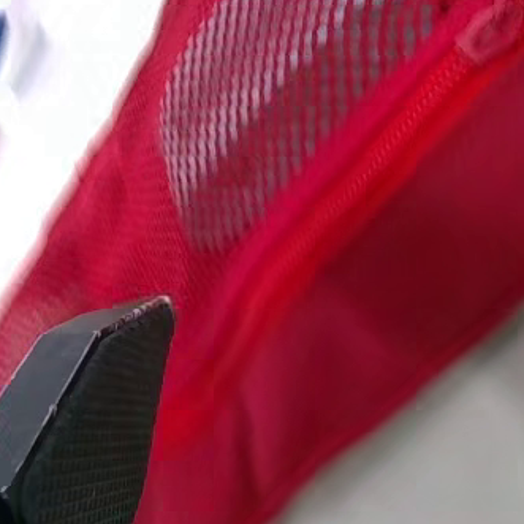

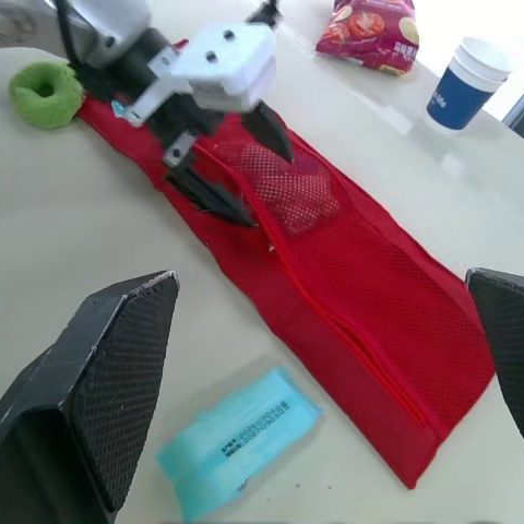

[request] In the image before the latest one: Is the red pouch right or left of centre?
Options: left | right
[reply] right
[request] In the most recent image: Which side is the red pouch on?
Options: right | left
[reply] right
